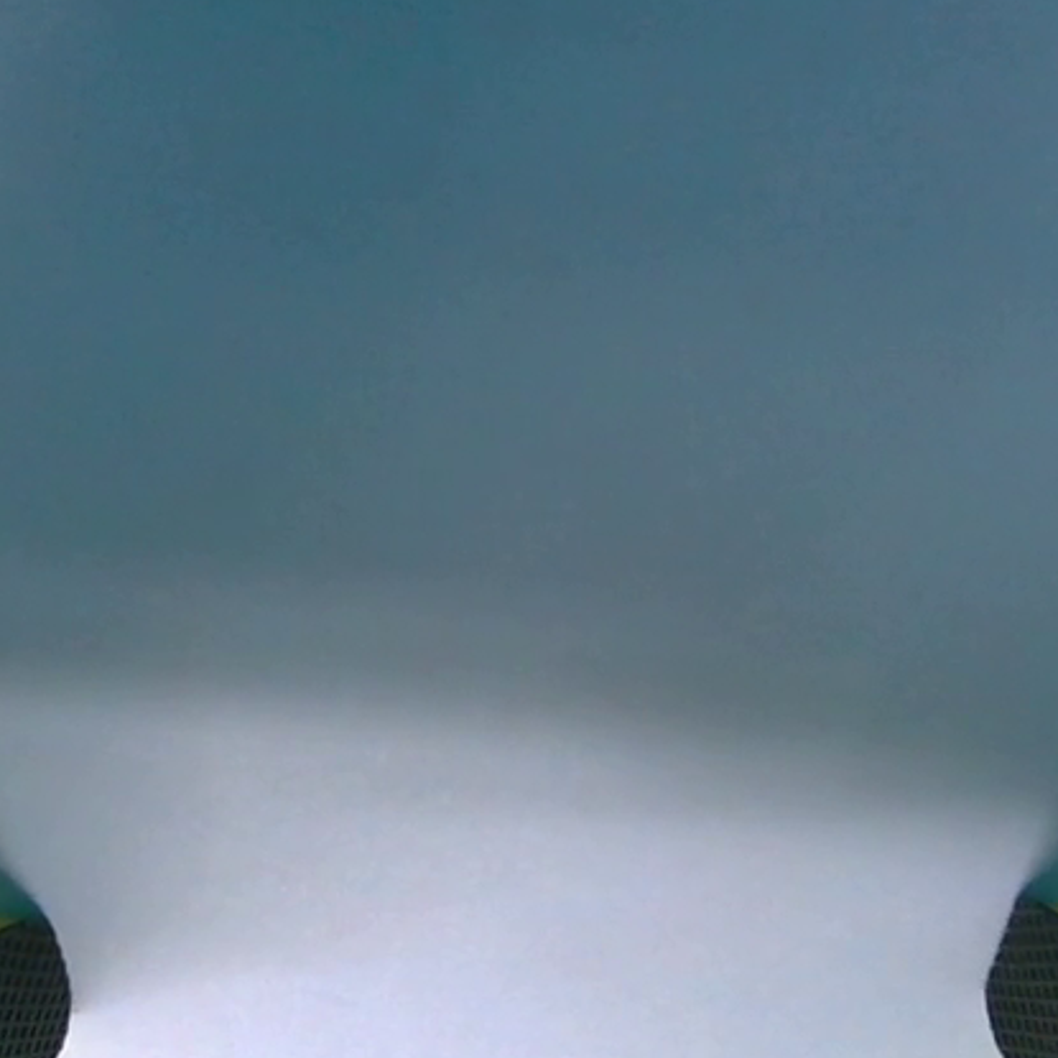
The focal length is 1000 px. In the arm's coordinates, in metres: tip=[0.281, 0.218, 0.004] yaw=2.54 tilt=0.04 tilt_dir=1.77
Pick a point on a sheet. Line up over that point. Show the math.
Sheet: at (500, 880)
Spot straight below the gripper: (518, 952)
Offset right in the image ≈ 0.000 m
Offset up in the image ≈ 0.009 m
Image right, in the arm's axes = (cos(yaw), sin(yaw)) = (cos(2.54), sin(2.54)) = (-0.824, 0.566)
Image up, in the arm's axes = (-sin(yaw), cos(yaw)) = (-0.566, -0.824)
Move = offset right * image right + offset up * image up = 0.000 * (-0.824, 0.566) + 0.009 * (-0.566, -0.824) = (-0.005, -0.007) m
Goal = tip + move = (0.281, 0.218) + (-0.005, -0.007) = (0.276, 0.211) m
Distance to move = sqrt((-0.005)^2 + (-0.007)^2) = 0.009 m
Lined up before the move (within 0.02 m)? 0.009 < 0.02, so yes
